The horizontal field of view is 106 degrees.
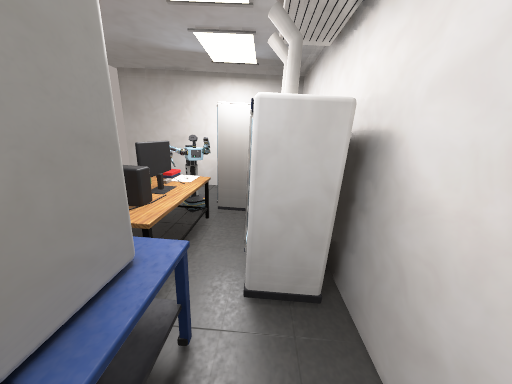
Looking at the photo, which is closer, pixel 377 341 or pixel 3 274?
pixel 3 274

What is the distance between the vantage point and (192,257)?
2445 mm

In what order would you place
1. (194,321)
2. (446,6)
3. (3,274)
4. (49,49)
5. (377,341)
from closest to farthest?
(3,274) < (49,49) < (446,6) < (377,341) < (194,321)

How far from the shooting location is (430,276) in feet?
3.233

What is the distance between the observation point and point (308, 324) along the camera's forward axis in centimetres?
165.7

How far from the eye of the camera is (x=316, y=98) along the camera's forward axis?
4.473 ft

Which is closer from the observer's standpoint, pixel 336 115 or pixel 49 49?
pixel 49 49

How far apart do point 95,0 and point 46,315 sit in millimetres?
1098

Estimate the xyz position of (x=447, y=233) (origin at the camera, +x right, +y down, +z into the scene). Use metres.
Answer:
(0.913, 0.198, 0.912)

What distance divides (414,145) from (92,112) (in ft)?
5.330

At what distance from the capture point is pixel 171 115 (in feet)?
17.535

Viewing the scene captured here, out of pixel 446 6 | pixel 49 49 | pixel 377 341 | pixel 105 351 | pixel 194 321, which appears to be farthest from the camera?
pixel 194 321

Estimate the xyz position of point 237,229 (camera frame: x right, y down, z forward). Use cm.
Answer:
(-31.2, 63.2, 322.7)

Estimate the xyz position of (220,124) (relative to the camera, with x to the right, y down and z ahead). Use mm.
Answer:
(-656, -1248, 3538)

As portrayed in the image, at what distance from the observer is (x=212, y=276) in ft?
7.032

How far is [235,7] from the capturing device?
7.830 ft

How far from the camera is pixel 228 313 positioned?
5.627 feet

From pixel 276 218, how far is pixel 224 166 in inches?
93.68

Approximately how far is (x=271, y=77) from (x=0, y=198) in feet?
17.984

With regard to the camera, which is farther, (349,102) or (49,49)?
(349,102)

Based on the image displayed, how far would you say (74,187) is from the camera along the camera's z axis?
66.9 cm

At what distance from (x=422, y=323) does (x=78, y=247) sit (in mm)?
1638

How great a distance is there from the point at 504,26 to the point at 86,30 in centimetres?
156.5
